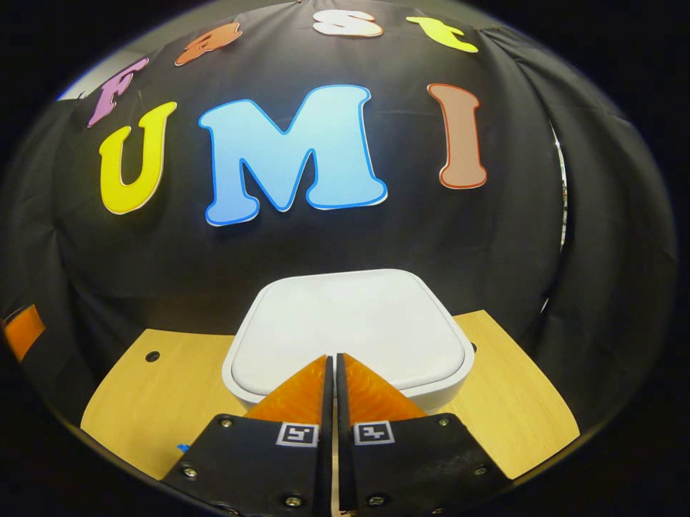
The camera sees point (439,395) at a depth of 0.12 m.
The depth of point (289,124) is 0.35 m.
The direct distance between point (272,325) and point (199,115) works out to 0.49 m.
The camera is separated from point (199,115) by 0.32 m.
From the lens, point (164,157) is about 0.34 m away.
